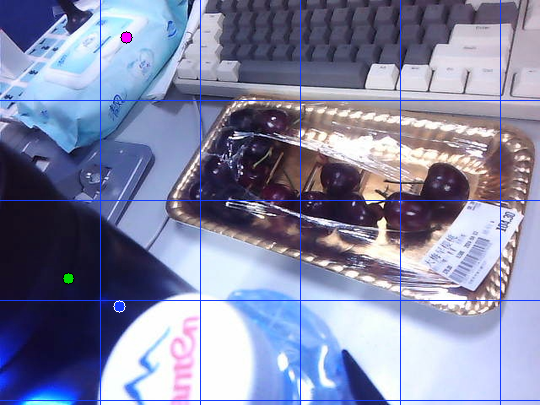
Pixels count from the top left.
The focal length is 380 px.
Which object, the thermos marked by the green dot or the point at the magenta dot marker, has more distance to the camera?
point at the magenta dot marker
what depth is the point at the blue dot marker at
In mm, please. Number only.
116
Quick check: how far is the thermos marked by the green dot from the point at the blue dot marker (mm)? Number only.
21
